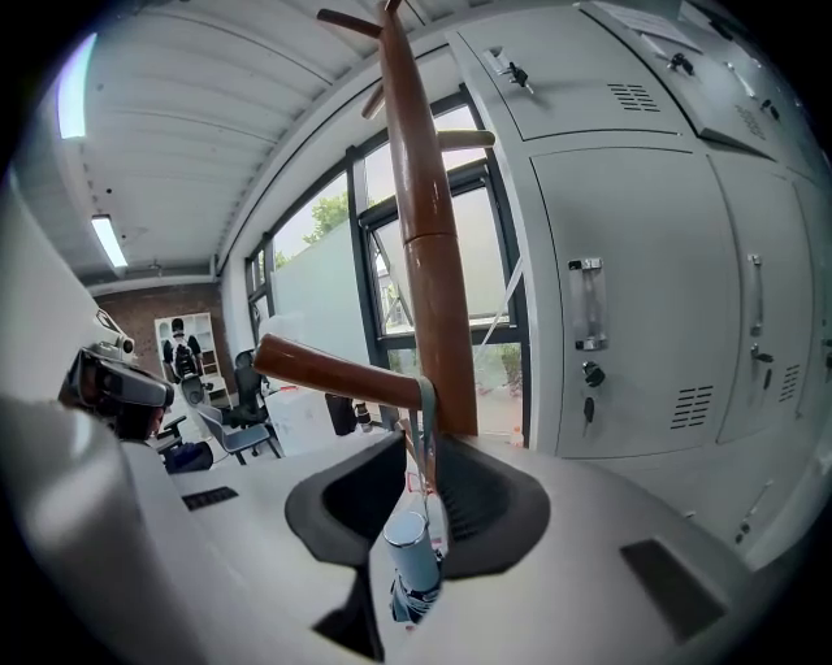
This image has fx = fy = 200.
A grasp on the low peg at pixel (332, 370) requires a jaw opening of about 1.6 cm.
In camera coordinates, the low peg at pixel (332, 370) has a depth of 7.8 cm.
